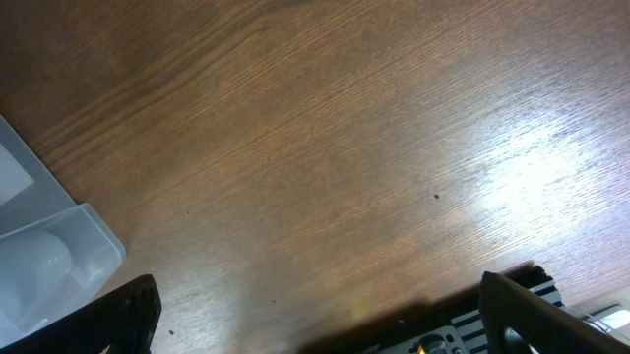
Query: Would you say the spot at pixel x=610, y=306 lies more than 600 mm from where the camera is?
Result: no
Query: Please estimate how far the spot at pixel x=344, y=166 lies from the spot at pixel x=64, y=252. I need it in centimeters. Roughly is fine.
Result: 31 cm
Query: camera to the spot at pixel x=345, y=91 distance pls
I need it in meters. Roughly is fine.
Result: 0.27 m
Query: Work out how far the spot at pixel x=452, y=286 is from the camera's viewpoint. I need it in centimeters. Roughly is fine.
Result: 33 cm
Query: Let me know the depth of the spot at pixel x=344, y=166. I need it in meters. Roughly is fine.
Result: 0.29 m
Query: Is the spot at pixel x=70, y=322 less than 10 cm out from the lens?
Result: yes
